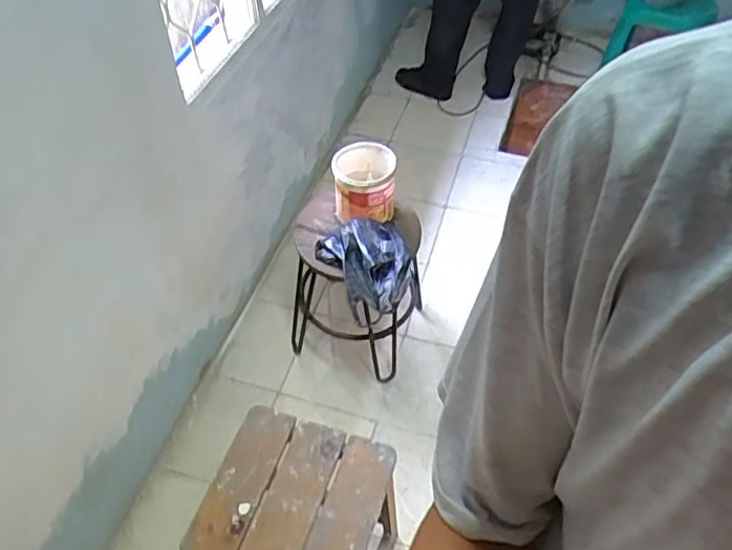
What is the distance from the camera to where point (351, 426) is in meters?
1.755

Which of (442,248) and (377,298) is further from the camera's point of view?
(442,248)

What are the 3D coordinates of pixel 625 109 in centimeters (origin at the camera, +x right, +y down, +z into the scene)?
(10.3, -6.5, 24.4)

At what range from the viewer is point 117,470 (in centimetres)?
149.0

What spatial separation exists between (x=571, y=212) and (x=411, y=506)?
142.6cm

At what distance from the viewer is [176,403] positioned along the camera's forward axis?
1.713 meters

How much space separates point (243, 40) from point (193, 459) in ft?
4.267

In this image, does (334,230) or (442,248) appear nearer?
(334,230)

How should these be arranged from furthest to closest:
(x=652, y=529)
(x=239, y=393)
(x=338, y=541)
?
1. (x=239, y=393)
2. (x=338, y=541)
3. (x=652, y=529)

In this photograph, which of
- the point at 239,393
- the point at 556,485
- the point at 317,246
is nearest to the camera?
the point at 556,485

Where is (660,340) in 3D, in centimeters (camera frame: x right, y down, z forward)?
(11.6, 2.6, 24.4)

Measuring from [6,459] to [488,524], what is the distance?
1.097m

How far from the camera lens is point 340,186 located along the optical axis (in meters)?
1.597

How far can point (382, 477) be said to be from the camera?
3.660 ft

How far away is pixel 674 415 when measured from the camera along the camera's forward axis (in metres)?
0.242

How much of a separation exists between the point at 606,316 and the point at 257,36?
2.085m

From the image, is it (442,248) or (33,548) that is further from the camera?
(442,248)

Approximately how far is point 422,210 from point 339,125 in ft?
2.417

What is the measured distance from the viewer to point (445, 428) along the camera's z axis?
409mm

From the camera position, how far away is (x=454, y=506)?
1.307ft

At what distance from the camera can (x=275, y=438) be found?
115.5 centimetres

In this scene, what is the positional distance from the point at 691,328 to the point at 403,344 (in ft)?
5.498

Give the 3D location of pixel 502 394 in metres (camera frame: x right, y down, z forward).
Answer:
(0.076, 0.066, 0.342)
